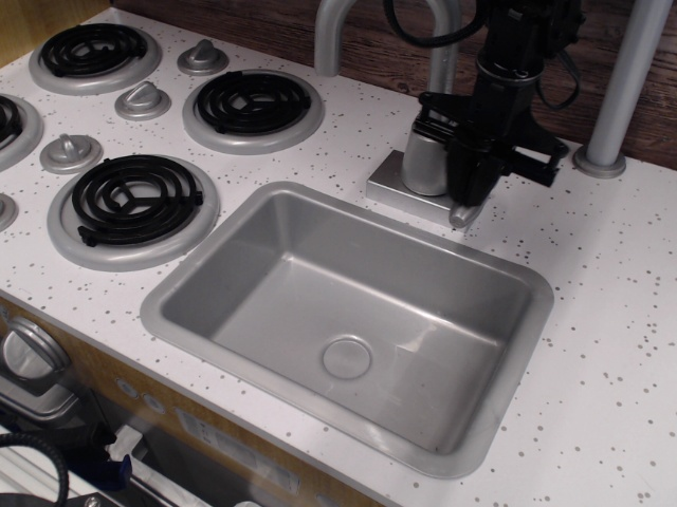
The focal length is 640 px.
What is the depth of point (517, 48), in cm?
36.2
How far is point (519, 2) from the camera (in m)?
0.36
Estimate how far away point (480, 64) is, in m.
0.38
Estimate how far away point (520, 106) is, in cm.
40.2
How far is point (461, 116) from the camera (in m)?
0.42
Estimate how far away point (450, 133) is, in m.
0.44
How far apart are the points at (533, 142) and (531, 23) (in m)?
0.08
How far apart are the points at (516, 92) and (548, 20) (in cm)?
4.4
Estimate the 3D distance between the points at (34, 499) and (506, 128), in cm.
32.2
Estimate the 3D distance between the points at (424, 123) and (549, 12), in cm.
11.2
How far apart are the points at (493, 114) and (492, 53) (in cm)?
4.0
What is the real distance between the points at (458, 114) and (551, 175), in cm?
7.2
